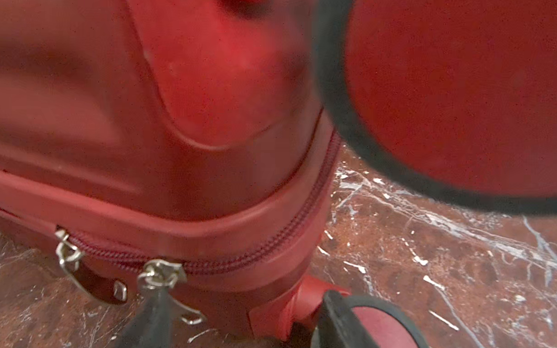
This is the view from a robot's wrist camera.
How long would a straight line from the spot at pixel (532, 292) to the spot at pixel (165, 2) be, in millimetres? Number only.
267
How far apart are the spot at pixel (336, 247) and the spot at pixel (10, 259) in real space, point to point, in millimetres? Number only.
269
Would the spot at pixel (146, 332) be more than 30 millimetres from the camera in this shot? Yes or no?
Yes.
